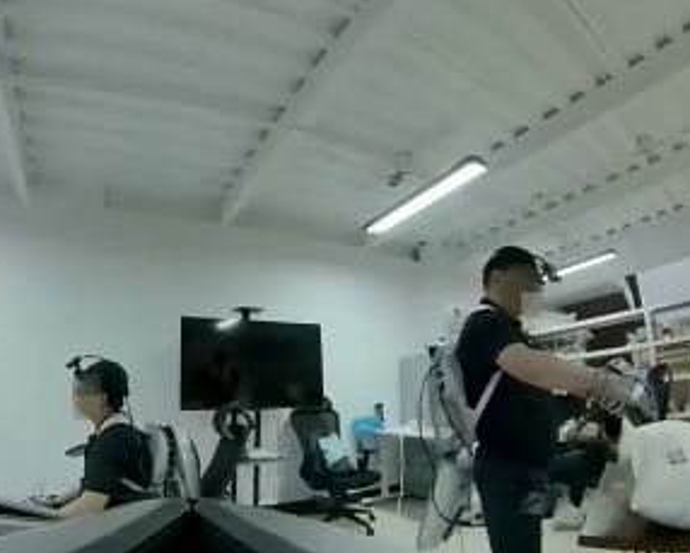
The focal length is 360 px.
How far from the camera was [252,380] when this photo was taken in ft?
9.003

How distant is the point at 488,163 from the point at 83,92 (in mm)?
3087

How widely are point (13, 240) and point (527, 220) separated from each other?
16.611 ft

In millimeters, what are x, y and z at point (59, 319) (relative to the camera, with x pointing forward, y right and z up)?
(2192, -2147, -277)

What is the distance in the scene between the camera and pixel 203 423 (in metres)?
2.630

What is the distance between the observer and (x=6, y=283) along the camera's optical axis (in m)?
2.007

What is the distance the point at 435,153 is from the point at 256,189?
4.801 feet

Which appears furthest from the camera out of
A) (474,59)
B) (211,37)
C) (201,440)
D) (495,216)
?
(495,216)

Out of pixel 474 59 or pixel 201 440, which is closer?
pixel 474 59

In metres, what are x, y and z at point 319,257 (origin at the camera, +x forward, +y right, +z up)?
(3.837, -0.251, 0.199)

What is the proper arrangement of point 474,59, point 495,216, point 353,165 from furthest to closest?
point 495,216
point 353,165
point 474,59

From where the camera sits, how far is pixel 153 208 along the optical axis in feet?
9.717

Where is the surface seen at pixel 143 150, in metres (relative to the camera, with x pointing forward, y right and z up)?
(2.466, -1.446, 1.022)

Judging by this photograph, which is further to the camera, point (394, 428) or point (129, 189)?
point (394, 428)

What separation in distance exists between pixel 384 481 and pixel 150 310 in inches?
98.58

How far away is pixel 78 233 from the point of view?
98.14 inches

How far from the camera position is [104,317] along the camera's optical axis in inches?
95.20

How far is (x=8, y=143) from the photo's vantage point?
1.714 m

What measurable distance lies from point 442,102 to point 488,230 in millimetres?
2267

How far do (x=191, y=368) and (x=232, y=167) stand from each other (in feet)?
5.498

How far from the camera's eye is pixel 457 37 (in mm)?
2057

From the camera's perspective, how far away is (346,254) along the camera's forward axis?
4054mm
